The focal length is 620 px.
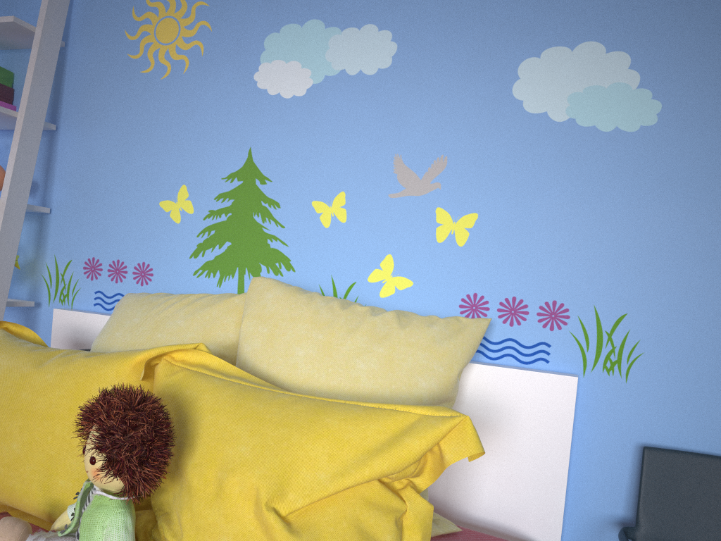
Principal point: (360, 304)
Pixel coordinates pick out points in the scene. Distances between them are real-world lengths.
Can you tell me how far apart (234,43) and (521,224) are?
0.99m

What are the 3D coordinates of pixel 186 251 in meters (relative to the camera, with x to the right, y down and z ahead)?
(-0.52, -0.16, 1.87)

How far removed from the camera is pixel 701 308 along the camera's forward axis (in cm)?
142

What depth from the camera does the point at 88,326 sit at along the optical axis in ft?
6.20

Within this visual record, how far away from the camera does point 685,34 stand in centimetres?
143

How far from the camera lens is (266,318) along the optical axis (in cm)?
143

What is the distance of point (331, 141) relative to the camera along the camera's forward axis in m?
1.72

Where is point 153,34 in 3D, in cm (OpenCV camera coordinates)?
(-63, -83, 191)

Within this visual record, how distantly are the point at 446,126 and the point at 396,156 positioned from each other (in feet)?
0.49

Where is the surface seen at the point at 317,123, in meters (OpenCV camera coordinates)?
(-0.12, -0.50, 1.73)

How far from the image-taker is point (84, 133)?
6.55ft

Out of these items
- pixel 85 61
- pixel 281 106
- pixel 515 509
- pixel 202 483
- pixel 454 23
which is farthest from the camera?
pixel 85 61

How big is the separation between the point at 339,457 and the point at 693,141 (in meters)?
1.09

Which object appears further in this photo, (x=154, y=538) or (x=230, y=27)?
(x=230, y=27)

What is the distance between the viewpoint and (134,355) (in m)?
1.23

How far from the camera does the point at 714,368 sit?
4.62 ft

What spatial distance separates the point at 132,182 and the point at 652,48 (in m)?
1.49

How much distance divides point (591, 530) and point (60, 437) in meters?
1.20

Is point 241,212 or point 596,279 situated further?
point 241,212

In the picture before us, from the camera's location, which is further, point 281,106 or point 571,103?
point 281,106

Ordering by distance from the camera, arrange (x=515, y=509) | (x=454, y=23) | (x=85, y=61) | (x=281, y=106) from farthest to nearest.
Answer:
(x=85, y=61) → (x=281, y=106) → (x=454, y=23) → (x=515, y=509)

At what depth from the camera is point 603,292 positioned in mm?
1487

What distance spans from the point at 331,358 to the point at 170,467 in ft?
1.30
